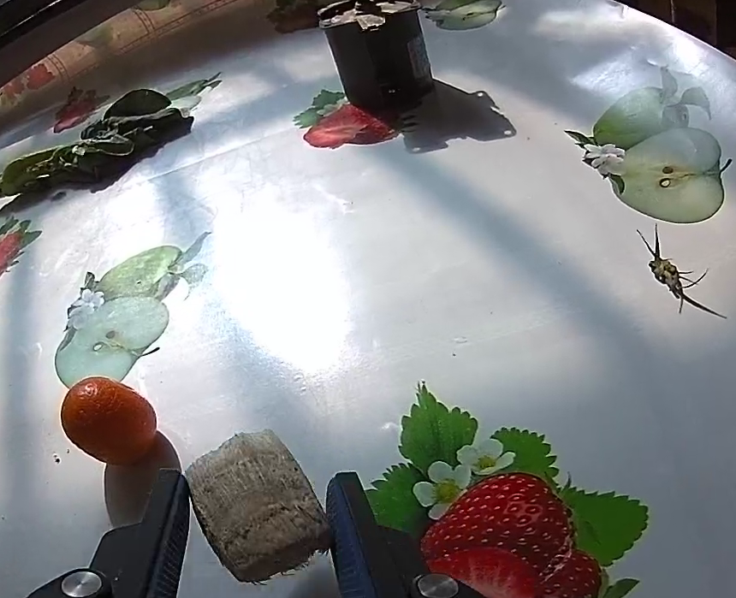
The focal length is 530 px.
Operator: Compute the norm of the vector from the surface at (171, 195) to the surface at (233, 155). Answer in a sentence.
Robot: The surface at (233, 155) lies at a distance from the surface at (171, 195) of about 1.8 in.
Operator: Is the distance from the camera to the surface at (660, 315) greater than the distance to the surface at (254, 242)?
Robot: No.
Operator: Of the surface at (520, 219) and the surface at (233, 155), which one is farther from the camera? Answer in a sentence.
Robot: In this photo, of the surface at (233, 155) and the surface at (520, 219), the more distant one is the surface at (233, 155).
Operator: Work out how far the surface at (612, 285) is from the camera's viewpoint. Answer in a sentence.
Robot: Relative to the camera, the surface at (612, 285) sits at a depth of 7.0 in.
